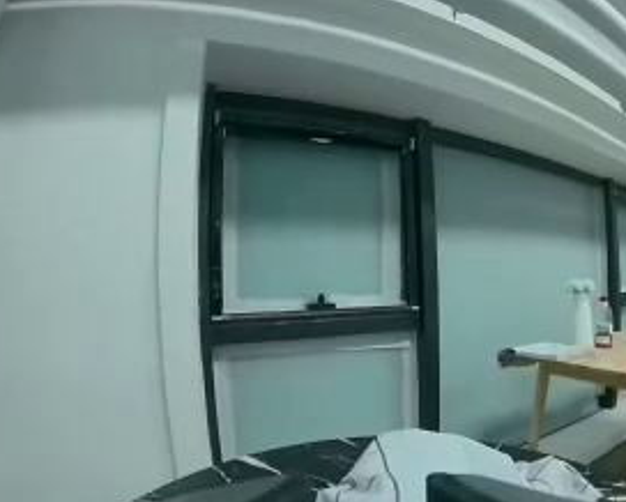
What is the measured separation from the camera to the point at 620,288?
74.00 inches

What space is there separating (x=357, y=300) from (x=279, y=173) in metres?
0.60

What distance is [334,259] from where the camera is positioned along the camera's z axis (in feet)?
4.61

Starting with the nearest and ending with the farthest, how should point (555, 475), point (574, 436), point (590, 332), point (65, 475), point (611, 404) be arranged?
point (555, 475), point (65, 475), point (590, 332), point (574, 436), point (611, 404)

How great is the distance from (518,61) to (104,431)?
6.660 ft

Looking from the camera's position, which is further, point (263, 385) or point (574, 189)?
point (574, 189)

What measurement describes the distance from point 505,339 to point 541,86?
4.256 feet

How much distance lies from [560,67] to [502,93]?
370mm

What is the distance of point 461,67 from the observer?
128.6cm

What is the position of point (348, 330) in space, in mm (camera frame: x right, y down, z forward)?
(135, 309, 1318)

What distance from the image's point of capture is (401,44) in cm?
121.0

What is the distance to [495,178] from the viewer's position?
1681 millimetres

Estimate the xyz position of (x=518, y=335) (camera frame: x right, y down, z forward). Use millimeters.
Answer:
(1098, 434, 1608)

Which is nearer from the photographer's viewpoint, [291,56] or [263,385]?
[291,56]

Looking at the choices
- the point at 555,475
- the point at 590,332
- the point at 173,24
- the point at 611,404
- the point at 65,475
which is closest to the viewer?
the point at 555,475

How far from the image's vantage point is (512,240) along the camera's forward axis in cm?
166.7

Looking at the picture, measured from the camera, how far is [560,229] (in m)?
1.81

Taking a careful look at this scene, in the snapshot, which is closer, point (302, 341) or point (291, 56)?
point (291, 56)

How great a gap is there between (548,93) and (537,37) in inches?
17.46

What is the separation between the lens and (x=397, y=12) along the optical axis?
3.698 feet

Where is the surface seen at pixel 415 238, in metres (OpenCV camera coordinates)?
(0.433, -0.060, 1.436)

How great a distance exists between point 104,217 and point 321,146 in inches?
34.21

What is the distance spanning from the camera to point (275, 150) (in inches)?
54.27
